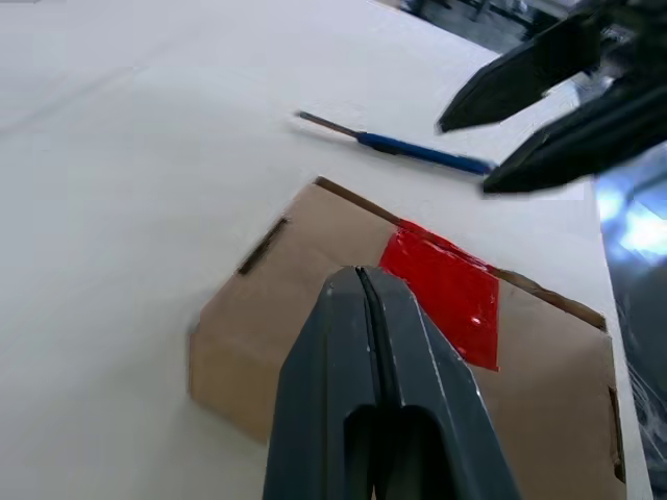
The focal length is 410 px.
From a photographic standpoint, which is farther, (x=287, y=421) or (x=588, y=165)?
(x=588, y=165)

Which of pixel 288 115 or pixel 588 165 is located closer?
pixel 588 165

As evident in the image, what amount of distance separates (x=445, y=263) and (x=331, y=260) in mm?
49

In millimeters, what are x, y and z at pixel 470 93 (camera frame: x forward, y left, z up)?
(178, -60, 69)

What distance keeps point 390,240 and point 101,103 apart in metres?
0.230

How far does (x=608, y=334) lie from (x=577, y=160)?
0.079m

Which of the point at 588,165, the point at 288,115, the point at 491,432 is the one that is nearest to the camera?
the point at 491,432

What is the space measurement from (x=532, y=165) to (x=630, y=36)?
0.079 meters

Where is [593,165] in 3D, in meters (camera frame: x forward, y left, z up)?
(0.132, -0.085, 0.028)

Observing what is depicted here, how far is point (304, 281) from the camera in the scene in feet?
0.465

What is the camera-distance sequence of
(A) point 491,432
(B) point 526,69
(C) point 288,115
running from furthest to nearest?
(C) point 288,115 > (B) point 526,69 > (A) point 491,432

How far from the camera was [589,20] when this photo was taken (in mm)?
177

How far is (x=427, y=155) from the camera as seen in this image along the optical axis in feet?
1.045

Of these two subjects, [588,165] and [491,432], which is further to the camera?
[588,165]

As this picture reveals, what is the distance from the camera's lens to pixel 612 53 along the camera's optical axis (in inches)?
6.85

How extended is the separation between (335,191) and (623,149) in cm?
10.6

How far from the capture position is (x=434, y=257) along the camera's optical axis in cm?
16.8

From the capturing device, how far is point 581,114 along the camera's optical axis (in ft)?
0.451

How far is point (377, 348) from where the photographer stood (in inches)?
2.57

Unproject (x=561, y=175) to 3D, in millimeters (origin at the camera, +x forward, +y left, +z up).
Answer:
(139, -78, 26)

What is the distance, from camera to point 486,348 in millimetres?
147

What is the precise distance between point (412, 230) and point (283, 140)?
0.155m

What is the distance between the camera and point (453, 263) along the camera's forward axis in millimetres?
169
